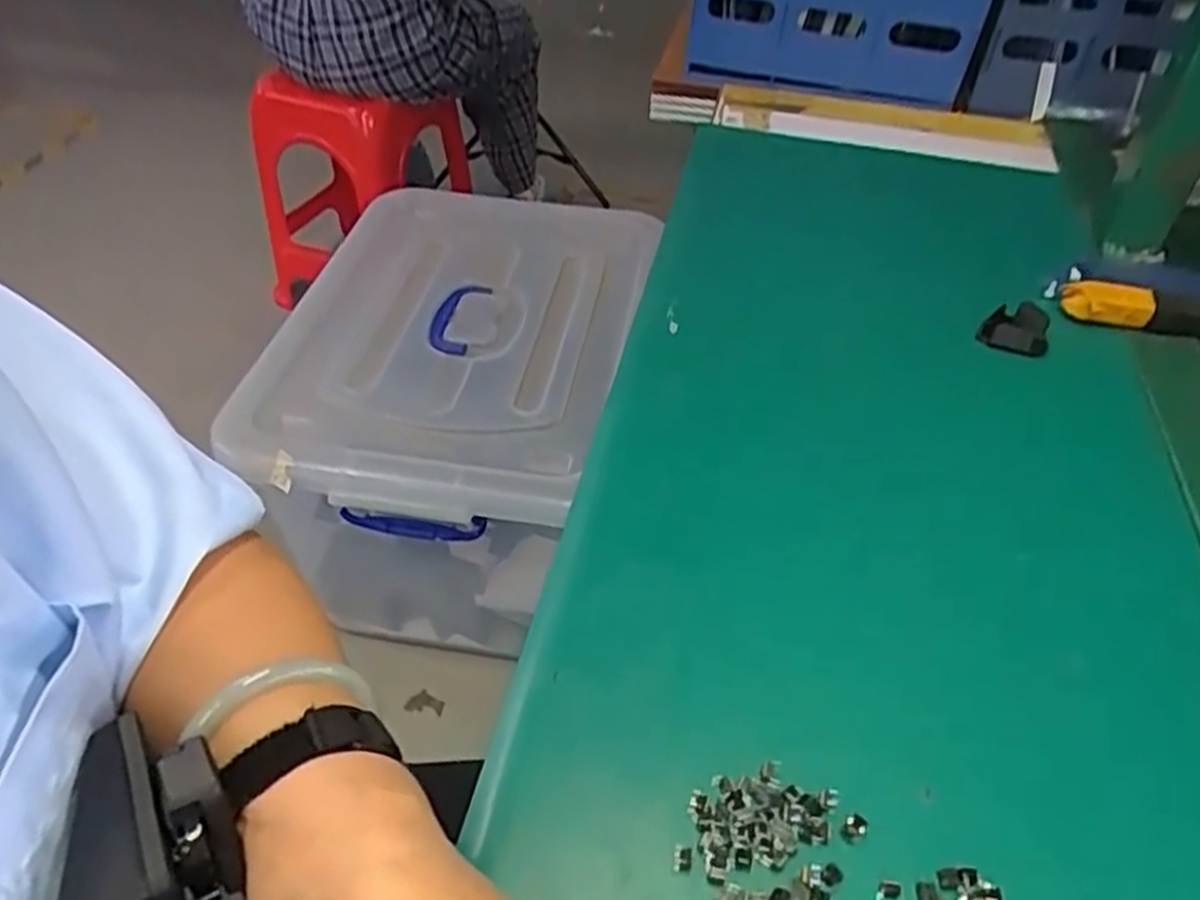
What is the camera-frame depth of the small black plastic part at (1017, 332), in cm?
50.7
